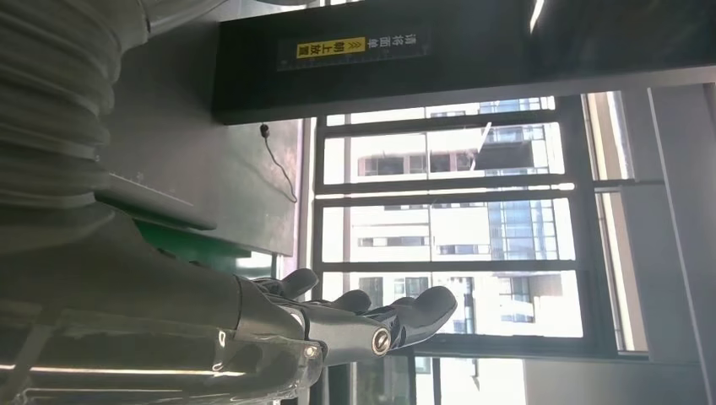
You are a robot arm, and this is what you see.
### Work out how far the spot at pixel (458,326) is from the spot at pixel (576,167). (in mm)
1459 mm

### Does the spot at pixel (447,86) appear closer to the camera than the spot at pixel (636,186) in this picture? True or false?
true

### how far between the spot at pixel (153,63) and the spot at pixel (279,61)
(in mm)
152 mm

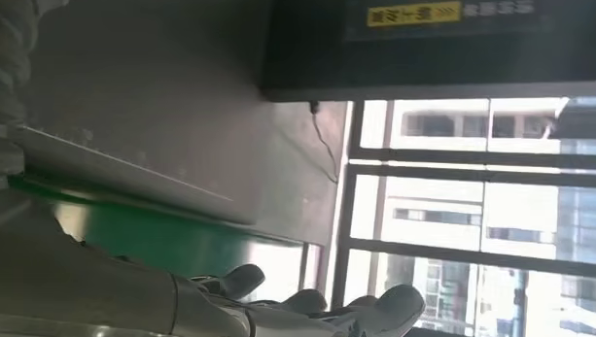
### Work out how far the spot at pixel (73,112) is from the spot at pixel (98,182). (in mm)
53 mm

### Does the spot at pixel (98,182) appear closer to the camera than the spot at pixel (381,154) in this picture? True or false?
true

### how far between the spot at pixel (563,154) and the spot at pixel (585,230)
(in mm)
478 mm

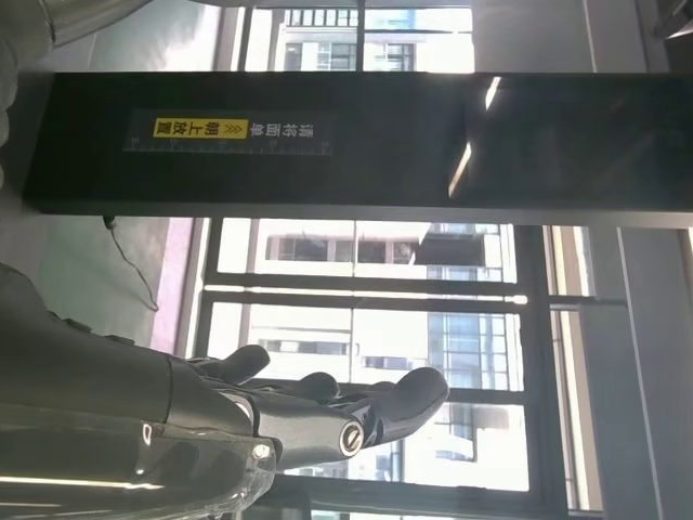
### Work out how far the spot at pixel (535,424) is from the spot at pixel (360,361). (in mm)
1028 mm

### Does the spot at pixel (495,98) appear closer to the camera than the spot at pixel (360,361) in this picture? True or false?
true

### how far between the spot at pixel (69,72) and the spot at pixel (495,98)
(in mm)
433 mm

